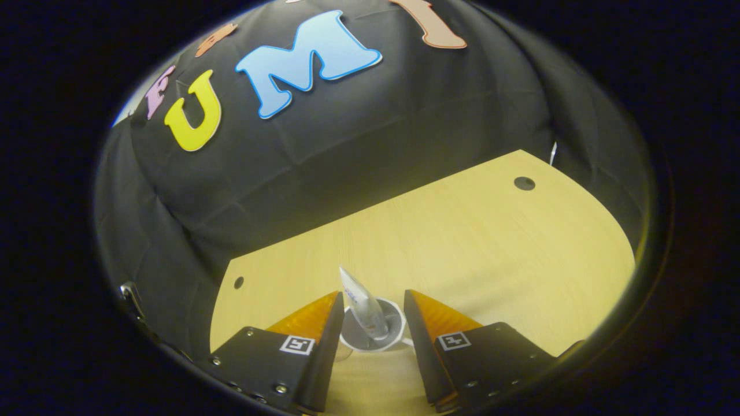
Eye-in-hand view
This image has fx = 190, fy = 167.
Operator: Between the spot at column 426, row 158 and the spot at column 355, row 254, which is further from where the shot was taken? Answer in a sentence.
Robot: My answer is the spot at column 426, row 158.
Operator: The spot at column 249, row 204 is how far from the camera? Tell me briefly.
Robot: 493 millimeters or so.
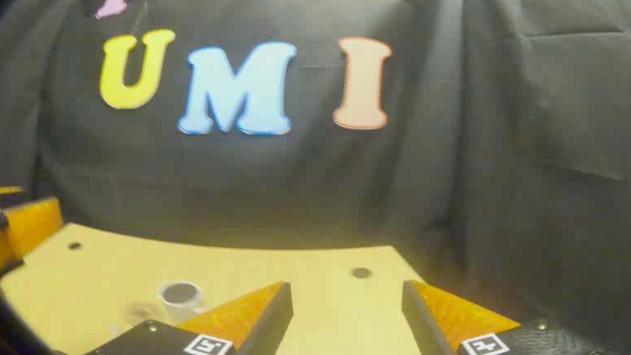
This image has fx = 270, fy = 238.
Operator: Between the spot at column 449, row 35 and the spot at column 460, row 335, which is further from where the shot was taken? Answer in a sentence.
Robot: My answer is the spot at column 449, row 35.
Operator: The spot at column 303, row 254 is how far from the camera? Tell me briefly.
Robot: 749 millimeters or so.
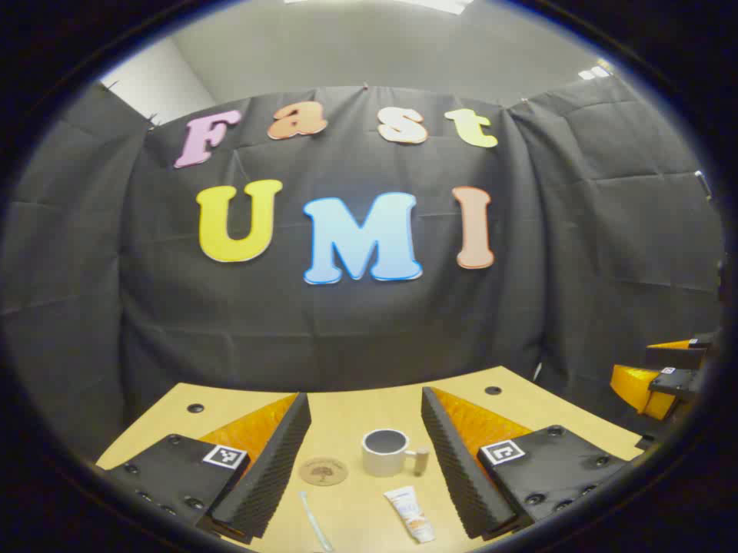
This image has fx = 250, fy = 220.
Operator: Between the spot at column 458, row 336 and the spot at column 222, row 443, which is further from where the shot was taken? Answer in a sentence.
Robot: My answer is the spot at column 458, row 336.
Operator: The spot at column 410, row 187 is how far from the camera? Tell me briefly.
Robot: 754 millimeters or so.
